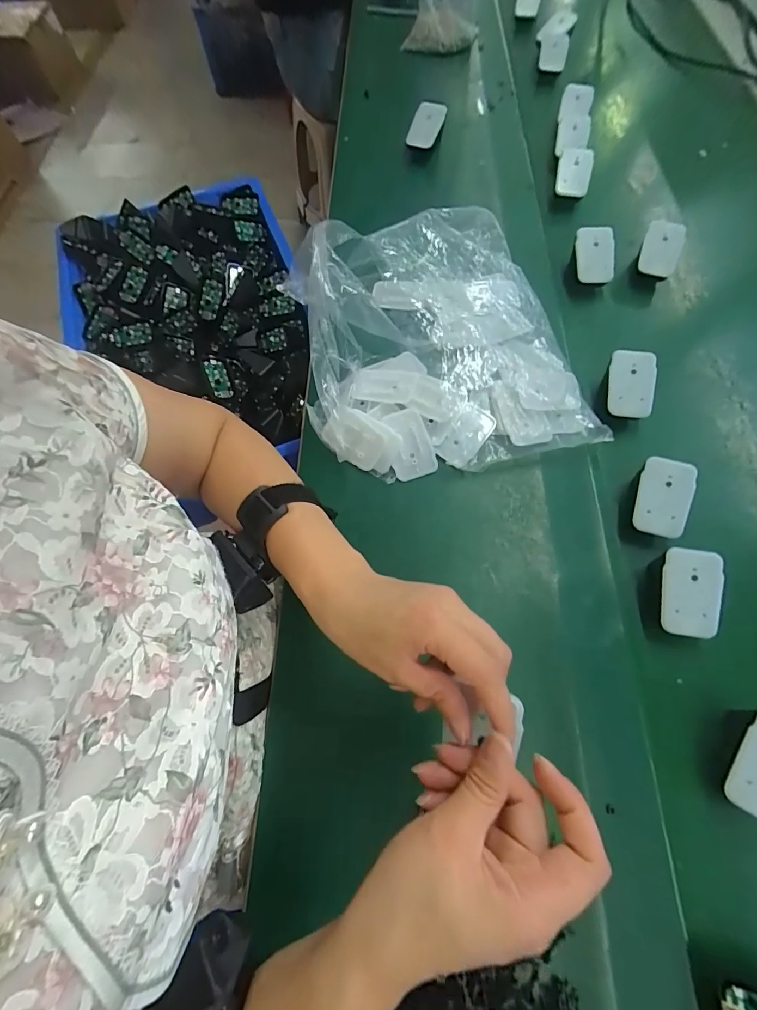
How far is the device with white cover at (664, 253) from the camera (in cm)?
48.0
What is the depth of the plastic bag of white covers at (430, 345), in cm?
42.0
